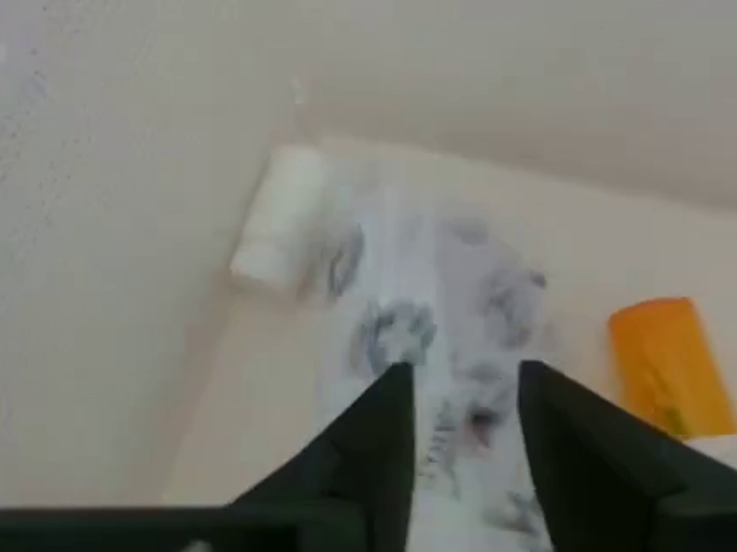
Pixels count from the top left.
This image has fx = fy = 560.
Prompt: At what distance from the camera does the small white bottle at column 277, row 244 appear?
1: 558 millimeters
2: 274 millimeters
Response: 2

Prompt: How far away from the viewer does the spot at column 182, row 0 sit?
1: 205 millimeters
2: 928 millimeters
3: 436 millimeters
4: 1977 millimeters
Response: 1

Prompt: depth from camera for the spot at column 630, row 395
1: 234 millimeters
2: 572 millimeters
3: 365 millimeters
4: 895 millimeters
Response: 1

Prompt: If you measured from the camera, would the spot at column 209, row 470 or the spot at column 168, row 31 be closer?
1: the spot at column 168, row 31
2: the spot at column 209, row 470
Response: 1

